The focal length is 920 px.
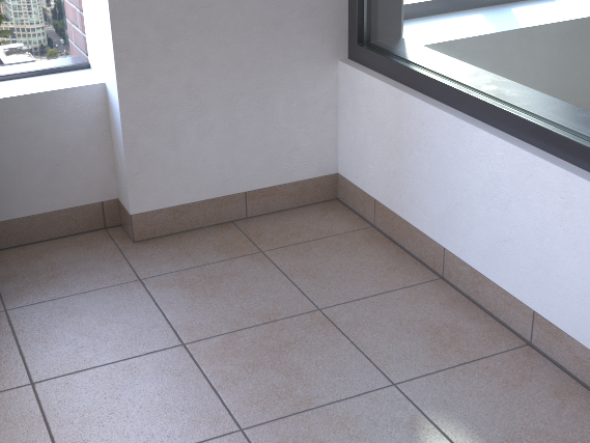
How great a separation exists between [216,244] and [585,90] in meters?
1.29

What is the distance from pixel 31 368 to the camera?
2.32 m

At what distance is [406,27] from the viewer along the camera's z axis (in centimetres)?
274

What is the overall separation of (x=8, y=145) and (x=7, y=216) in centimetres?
24

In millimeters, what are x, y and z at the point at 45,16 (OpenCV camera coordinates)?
(-801, -658, 2915)

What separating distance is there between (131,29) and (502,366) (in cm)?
142

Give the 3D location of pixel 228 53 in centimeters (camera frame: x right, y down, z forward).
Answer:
(-21, -52, 287)

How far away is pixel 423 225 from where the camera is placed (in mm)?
2759

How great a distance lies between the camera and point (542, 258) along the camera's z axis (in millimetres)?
2274

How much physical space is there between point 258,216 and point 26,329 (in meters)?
0.94

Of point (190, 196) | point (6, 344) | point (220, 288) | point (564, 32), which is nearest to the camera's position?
point (564, 32)

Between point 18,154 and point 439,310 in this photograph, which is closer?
point 439,310

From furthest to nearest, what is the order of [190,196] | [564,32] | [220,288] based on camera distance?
1. [190,196]
2. [220,288]
3. [564,32]

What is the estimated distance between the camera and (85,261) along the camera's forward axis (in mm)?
2853

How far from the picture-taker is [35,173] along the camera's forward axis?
289 centimetres

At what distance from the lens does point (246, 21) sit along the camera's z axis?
2851 mm

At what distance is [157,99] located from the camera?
2.82 meters

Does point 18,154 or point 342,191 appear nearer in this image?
point 18,154

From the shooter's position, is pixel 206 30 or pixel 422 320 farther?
pixel 206 30

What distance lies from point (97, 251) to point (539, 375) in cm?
141

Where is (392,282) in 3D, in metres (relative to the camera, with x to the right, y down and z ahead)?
(0.28, 0.18, 2.70)

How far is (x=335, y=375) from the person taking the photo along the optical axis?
7.47 ft

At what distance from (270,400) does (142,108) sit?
108 cm
